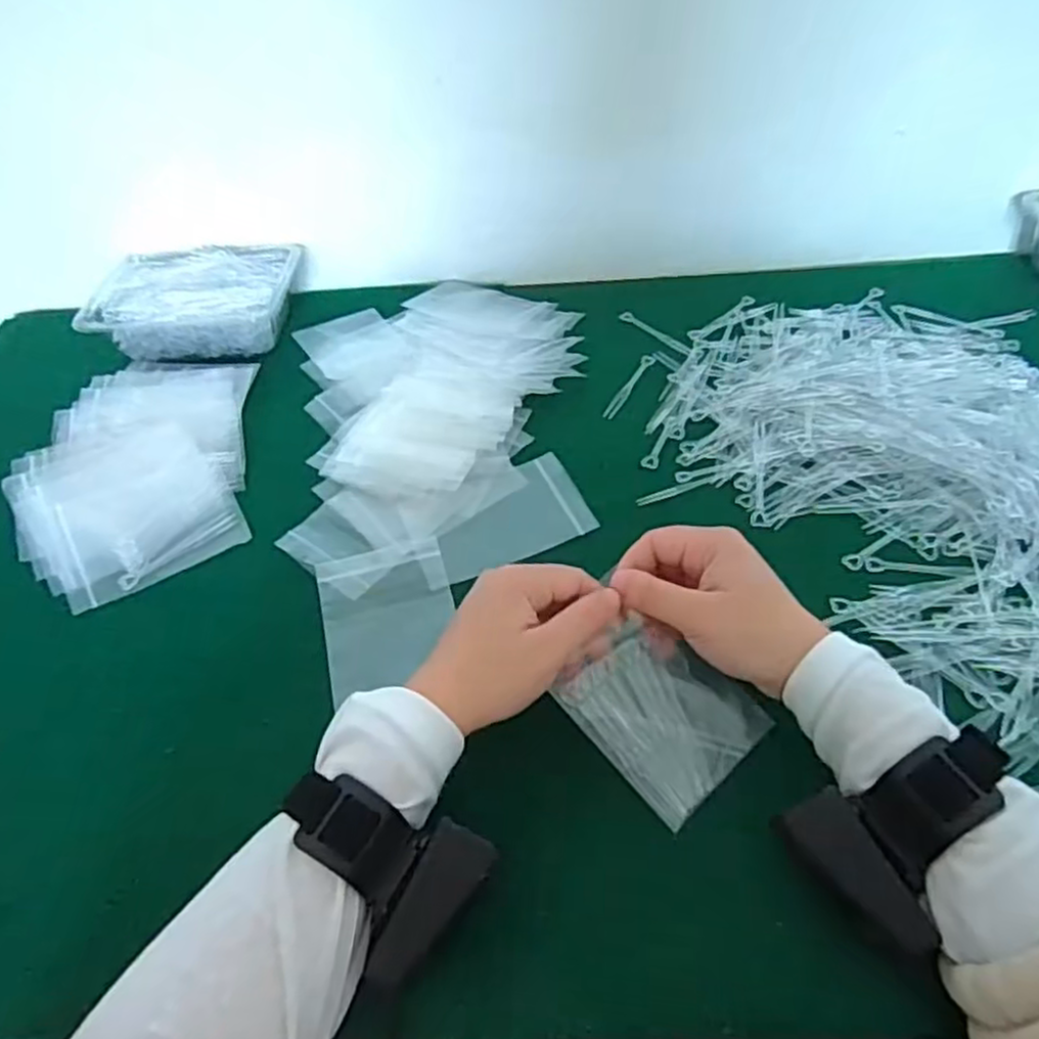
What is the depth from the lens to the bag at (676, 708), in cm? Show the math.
Edges: (604, 641), (730, 774)
True span across the view ≈ 9.7 cm
Span in the image = sqrt((730 - 604)^2 + (774 - 641)^2) = 183 px
Focal length ≈ 740 px
Distance = focal length * true span / span in the image = 740 * 9.7 / 183 = 39.2 cm
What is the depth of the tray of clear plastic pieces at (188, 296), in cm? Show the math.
Edges: (77, 311), (287, 306)
True span across the view ≈ 19.4 cm
Span in the image = sqrt((287 - 77)^2 + (311 - 306)^2) = 210 px
Distance = focal length * true span / span in the image = 740 * 19.4 / 210 = 68.4 cm
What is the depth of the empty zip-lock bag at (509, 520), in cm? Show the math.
Edges: (440, 552), (578, 489)
True span across the view ≈ 10.7 cm
Span in the image = sqrt((578 - 440)^2 + (552 - 489)^2) = 152 px
Distance = focal length * true span / span in the image = 740 * 10.7 / 152 = 52.1 cm
